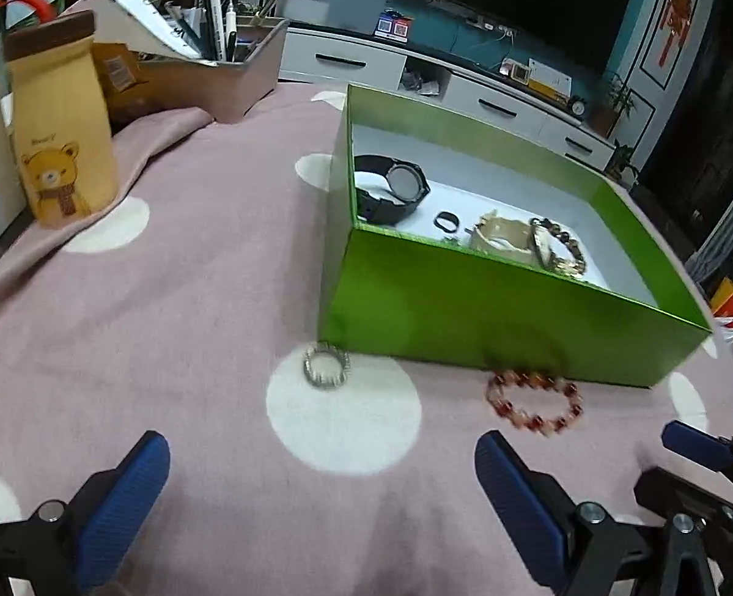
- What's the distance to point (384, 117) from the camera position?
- 28.8 cm
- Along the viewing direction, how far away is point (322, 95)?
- 44.4 cm
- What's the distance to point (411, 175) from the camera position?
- 27.7 cm
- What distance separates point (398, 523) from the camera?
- 13.2 cm
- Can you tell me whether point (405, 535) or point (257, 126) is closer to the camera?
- point (405, 535)
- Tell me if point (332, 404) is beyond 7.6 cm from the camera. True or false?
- true
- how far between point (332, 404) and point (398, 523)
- 6.0 cm
